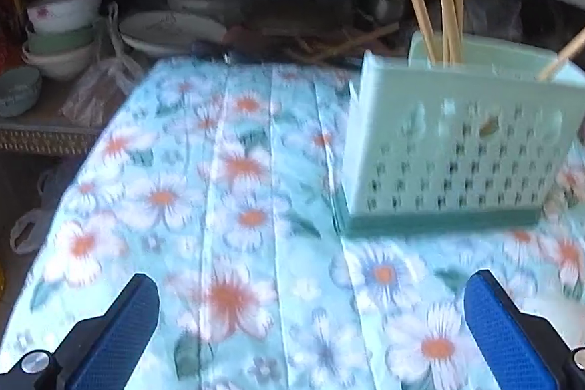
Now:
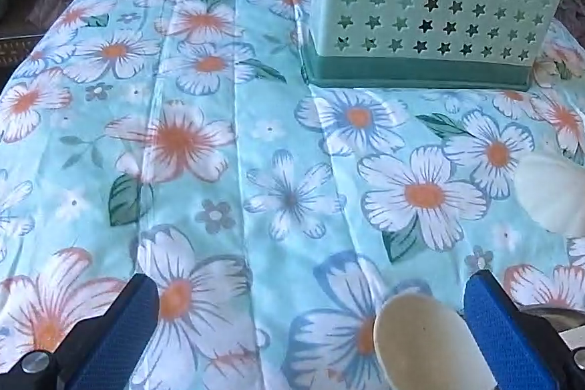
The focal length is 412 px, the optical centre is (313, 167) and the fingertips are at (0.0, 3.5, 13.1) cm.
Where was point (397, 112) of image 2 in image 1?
[418, 269]
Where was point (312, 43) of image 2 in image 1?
[344, 197]
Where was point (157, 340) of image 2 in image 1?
out of view
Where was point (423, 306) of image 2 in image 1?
out of view
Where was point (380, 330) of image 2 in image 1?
out of view
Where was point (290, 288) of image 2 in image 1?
out of view
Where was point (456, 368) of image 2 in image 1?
out of view
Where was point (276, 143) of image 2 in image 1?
[313, 302]
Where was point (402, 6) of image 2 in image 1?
[426, 171]
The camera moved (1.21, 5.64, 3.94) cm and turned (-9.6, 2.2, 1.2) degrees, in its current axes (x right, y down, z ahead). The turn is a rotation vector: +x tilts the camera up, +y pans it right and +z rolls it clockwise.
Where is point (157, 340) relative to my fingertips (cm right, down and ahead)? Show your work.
Same point in image 1: out of view, so can't triangulate
Depth ≈ 13.7 cm
Right of the camera ≈ -5.9 cm
Down from the camera ≈ 6.5 cm
From the fingertips = (right, down, depth) − fingertips = (-5.9, 6.5, 13.7) − (0.0, 3.5, 13.1) = (-5.9, 3.0, 0.6) cm
Would the fingertips close on that exact spot? no
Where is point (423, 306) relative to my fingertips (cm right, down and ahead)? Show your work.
Same point in image 1: out of view, so can't triangulate
Depth ≈ 16.0 cm
Right of the camera ≈ 4.6 cm
Down from the camera ≈ 5.8 cm
From the fingertips = (right, down, depth) − fingertips = (4.6, 5.8, 16.0) − (0.0, 3.5, 13.1) = (4.6, 2.3, 2.9) cm
Would the fingertips close on that exact spot? no
